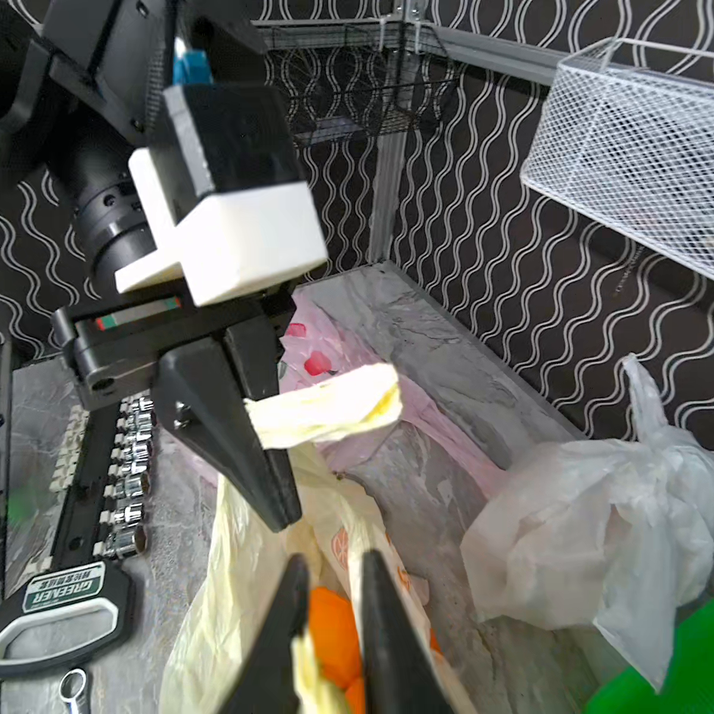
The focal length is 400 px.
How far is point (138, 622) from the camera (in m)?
0.400
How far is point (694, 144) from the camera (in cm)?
31.2
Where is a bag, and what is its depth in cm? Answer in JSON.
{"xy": [606, 524], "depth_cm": 34.9}
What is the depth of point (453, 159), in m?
0.698
